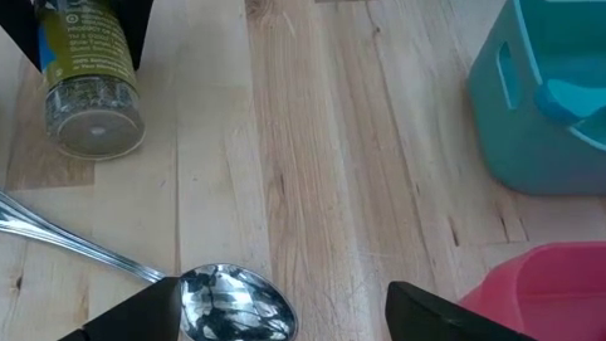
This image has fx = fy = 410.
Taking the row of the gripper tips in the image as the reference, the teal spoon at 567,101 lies above it.
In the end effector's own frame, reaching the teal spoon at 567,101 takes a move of 4.2 inches to the right, 1.8 inches up and 2.4 inches forward.
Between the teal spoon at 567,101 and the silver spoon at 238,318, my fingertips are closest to the silver spoon.
